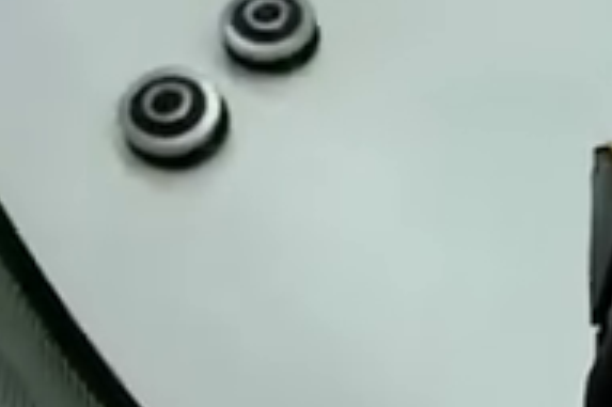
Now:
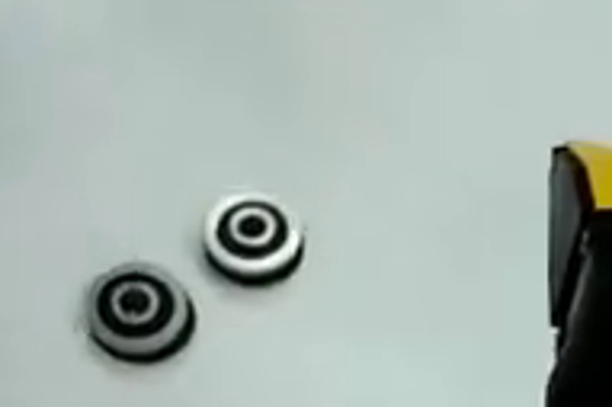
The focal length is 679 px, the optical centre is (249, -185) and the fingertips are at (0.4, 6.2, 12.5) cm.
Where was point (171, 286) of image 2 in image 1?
[200, 82]
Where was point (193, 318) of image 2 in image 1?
[226, 111]
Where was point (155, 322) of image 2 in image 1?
[189, 119]
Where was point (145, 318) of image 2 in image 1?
[179, 116]
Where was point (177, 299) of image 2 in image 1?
[208, 94]
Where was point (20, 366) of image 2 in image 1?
[61, 196]
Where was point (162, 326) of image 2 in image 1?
[196, 123]
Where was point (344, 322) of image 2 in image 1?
[371, 122]
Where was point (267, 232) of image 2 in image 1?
[281, 16]
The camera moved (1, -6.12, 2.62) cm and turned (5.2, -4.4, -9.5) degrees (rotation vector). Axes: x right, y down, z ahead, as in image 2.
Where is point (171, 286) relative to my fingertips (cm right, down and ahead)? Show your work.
In image 1: (200, 82)
Lens distortion: too large to triangulate
Depth by eye ≈ 22.5 cm
Right of the camera ≈ -3.1 cm
Down from the camera ≈ 19.0 cm
From the fingertips = (right, down, depth) - fingertips = (-3.1, 19.0, 22.5) - (0.4, 6.2, 12.5) = (-3.5, 12.8, 10.0) cm
Between the fingers? no
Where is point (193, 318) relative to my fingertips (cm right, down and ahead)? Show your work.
In image 1: (226, 111)
Lens distortion: too large to triangulate
Depth by eye ≈ 22.3 cm
Right of the camera ≈ -2.3 cm
Down from the camera ≈ 20.7 cm
From the fingertips = (right, down, depth) - fingertips = (-2.3, 20.7, 22.3) - (0.4, 6.2, 12.5) = (-2.7, 14.5, 9.8) cm
Between the fingers? no
